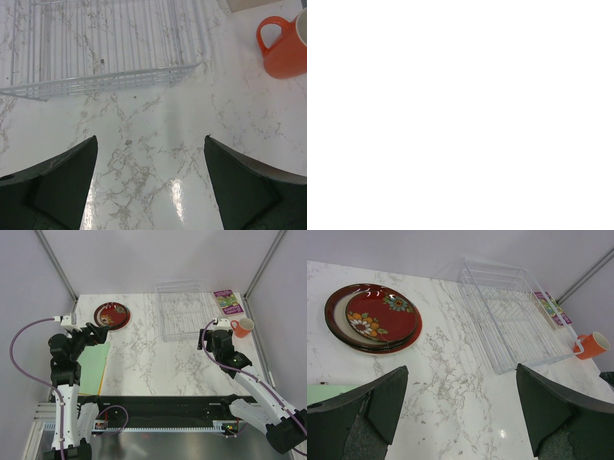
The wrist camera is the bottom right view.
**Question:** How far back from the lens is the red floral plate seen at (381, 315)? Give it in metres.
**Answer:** approximately 0.461 m

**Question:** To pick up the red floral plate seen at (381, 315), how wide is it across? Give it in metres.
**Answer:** approximately 0.158 m

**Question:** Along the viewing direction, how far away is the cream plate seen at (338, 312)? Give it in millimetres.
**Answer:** approximately 420 mm

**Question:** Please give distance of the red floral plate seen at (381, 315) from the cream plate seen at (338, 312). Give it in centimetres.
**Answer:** approximately 8.9 cm

